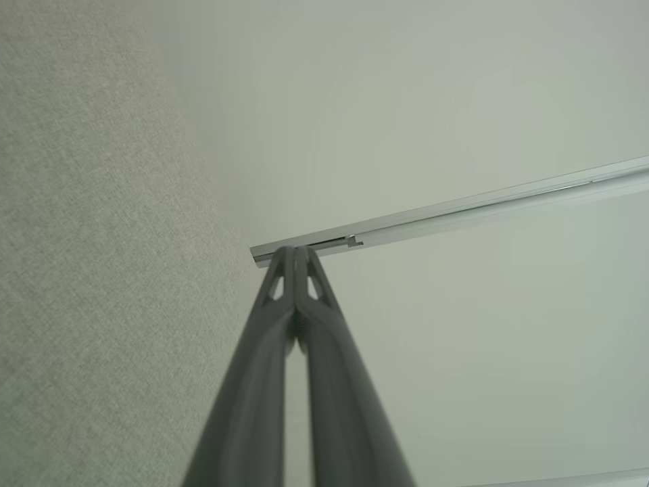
Prompt: Next, the distance between the point at (305, 220) and the point at (73, 213). Give it in m. Tell me briefly.
Response: Approximately 0.57m.

Prompt: Of the two, the point at (535, 239) and the point at (169, 216), which one is farther back? Answer in a sentence.
Response: The point at (535, 239) is farther.

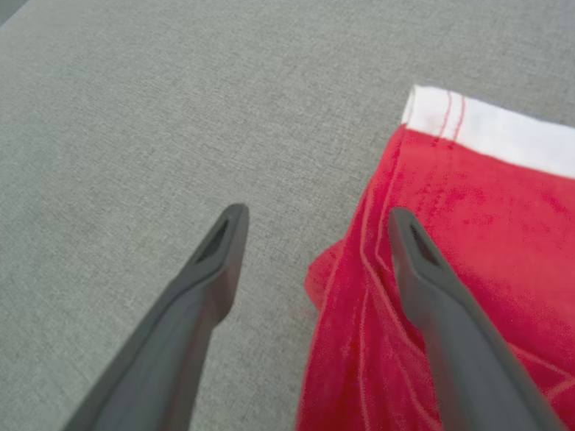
Prompt: Next, the distance between the point at (51, 66) and the point at (104, 21). Give it in m. Tell me briefly.
Response: Approximately 0.06m.

Prompt: Of the two, the point at (51, 66) and the point at (272, 362), which one is farther back? Answer in a sentence.
Response: The point at (51, 66) is farther.

